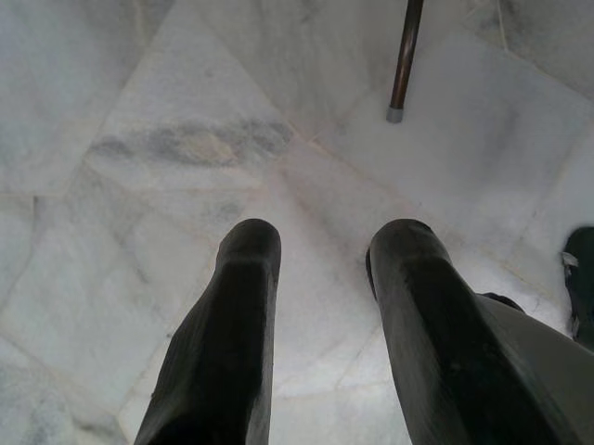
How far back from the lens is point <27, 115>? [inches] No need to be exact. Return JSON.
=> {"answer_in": 27}
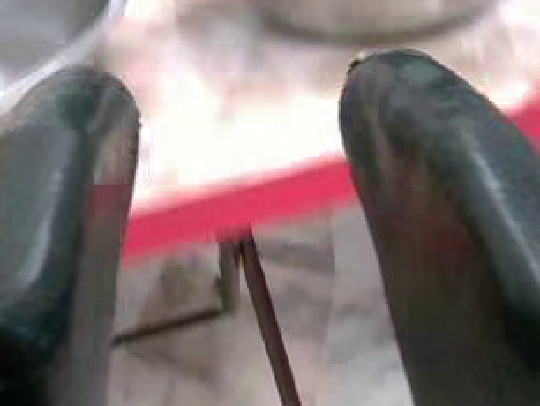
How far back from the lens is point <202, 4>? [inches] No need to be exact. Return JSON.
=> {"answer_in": 12}
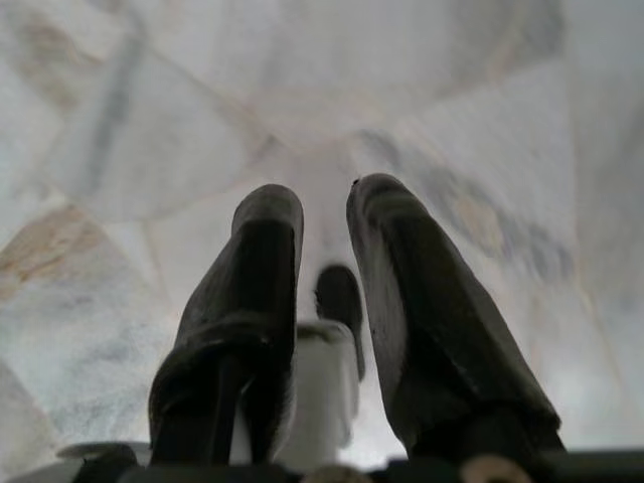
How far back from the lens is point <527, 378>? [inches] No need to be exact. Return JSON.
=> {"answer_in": 3}
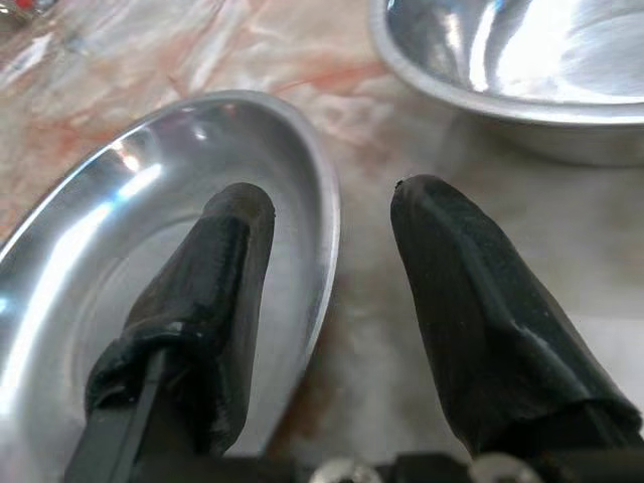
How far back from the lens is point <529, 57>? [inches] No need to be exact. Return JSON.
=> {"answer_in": 6}
